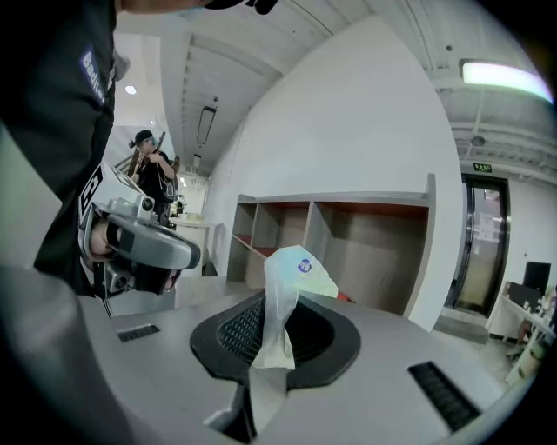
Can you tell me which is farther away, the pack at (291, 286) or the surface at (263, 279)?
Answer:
Of the pack at (291, 286) and the surface at (263, 279), the more distant from the viewpoint is the surface at (263, 279).
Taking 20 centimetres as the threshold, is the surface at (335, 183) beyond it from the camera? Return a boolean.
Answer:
True
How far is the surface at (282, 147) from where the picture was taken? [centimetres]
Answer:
The camera sees the surface at (282, 147) at a depth of 75.2 centimetres.
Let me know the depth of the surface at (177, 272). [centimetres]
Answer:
Looking through the camera, the surface at (177, 272) is about 12.4 centimetres away.
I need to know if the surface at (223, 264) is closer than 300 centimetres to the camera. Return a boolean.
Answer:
True
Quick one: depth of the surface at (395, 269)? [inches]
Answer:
The surface at (395, 269) lies at roughly 9.7 inches from the camera.
